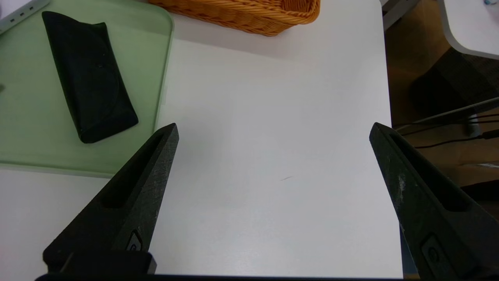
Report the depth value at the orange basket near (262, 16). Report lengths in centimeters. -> Its depth is about 36.3cm.
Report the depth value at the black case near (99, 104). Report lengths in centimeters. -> Its depth is about 31.8cm.
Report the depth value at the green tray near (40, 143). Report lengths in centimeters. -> Its depth is about 32.2cm.
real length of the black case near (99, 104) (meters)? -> 0.168m, roughly.
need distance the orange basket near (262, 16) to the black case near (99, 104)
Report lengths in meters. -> Best guess: 0.251m.
